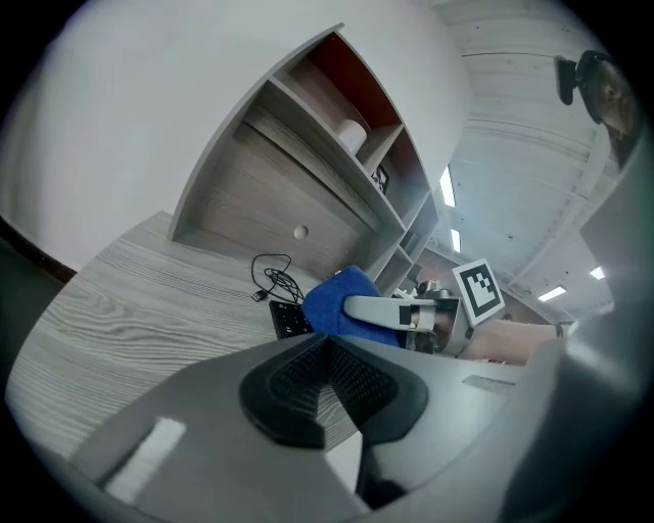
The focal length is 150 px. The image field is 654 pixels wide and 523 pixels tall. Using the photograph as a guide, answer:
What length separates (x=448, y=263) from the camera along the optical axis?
15.378ft

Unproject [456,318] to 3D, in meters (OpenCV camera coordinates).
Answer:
(0.126, 0.057, 0.118)

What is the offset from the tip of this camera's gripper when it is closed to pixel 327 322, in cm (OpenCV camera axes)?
(-0.7, 1.8, 5.8)

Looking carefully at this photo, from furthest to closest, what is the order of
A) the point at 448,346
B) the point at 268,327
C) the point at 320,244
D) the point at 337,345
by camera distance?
the point at 320,244
the point at 268,327
the point at 448,346
the point at 337,345

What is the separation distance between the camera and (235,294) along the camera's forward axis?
21.8 centimetres

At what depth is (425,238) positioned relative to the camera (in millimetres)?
742

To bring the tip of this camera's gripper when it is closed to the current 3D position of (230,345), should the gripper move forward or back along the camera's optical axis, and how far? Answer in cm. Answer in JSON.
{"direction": "forward", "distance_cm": 2.8}

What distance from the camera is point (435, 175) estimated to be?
0.781m

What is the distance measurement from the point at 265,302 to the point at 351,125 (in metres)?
0.449

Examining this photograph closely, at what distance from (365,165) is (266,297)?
1.333 feet

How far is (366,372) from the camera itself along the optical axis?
6.8cm

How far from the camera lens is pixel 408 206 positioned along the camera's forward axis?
23.23 inches

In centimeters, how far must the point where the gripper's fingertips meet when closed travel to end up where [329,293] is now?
7.9

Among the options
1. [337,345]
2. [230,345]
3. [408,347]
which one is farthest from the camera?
[408,347]

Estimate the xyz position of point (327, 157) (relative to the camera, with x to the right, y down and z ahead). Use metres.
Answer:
(0.003, -0.280, 0.375)

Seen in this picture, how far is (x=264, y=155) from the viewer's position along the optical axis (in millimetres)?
332

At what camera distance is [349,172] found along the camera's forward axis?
1.262 feet

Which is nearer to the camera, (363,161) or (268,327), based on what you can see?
(268,327)

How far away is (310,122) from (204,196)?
297 mm

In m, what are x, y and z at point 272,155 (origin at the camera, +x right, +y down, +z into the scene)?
(-0.140, -0.270, 0.342)

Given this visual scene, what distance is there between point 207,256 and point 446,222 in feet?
15.787

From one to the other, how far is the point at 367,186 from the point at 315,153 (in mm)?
173

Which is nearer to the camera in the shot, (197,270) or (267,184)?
(197,270)

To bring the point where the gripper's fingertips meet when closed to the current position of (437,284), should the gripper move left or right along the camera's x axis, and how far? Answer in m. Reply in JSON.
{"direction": "right", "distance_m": 0.144}

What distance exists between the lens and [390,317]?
0.487ft

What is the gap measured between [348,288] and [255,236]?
34.5 centimetres

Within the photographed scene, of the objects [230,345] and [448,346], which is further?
[230,345]
